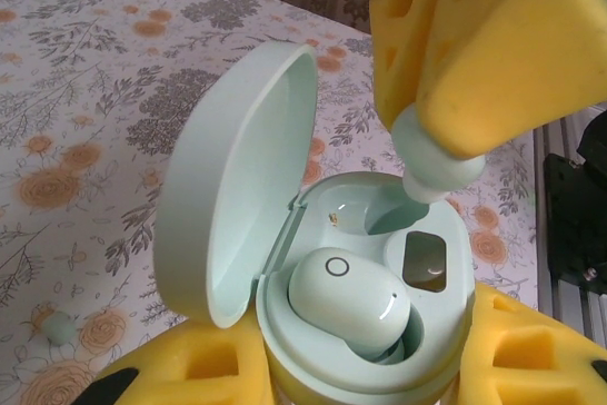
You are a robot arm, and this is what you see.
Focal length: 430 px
With the small earbud located at <347, 295> as the reference, the charging case located at <236, 223> lies to the left in the picture.
To place the lid located at <244, 188> at the small earbud located at <347, 295>, the robot would have to move it horizontally to the right in the image.
the on-screen vertical direction for getting the small earbud located at <347, 295> to the lid located at <244, 188> is up
